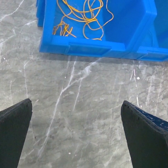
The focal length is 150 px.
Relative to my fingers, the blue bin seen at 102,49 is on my right.
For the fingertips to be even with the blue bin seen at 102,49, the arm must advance 124 millimeters.
